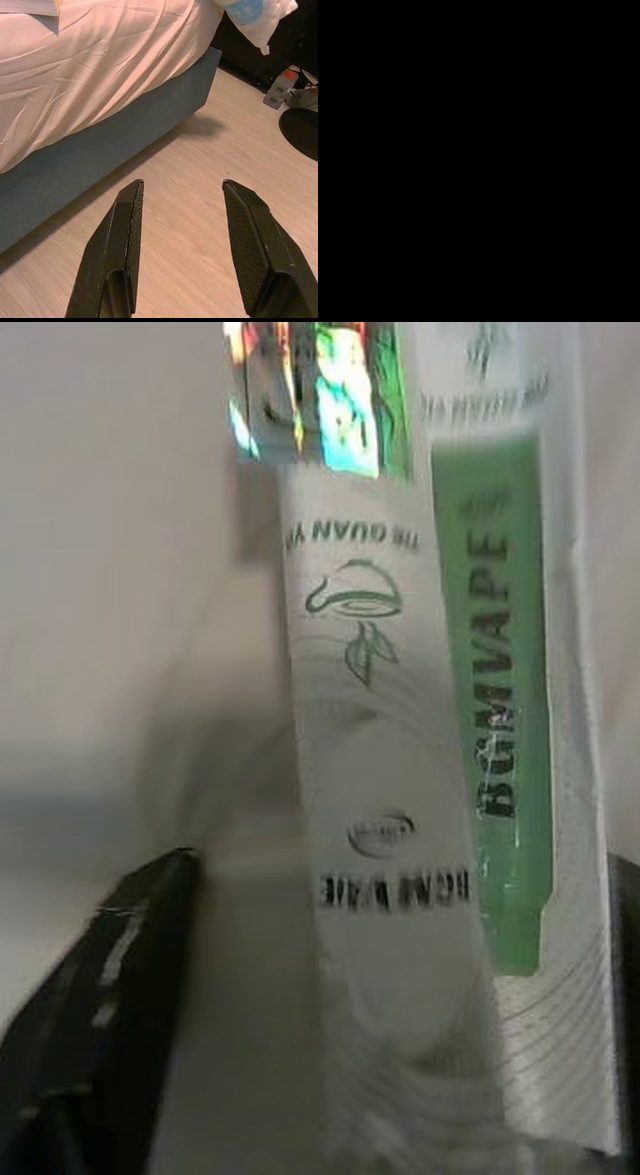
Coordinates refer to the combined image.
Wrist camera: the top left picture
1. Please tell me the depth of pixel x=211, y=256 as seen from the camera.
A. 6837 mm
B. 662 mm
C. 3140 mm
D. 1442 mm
B.
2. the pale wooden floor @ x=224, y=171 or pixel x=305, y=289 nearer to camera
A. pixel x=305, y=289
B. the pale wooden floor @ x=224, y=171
A.
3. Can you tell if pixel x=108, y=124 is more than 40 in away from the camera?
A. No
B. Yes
A.
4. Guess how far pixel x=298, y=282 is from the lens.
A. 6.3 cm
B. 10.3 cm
A.
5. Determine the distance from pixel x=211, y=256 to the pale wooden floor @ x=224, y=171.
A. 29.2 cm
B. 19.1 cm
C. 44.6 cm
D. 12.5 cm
A.
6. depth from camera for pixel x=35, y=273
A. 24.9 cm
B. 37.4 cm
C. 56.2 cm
C.
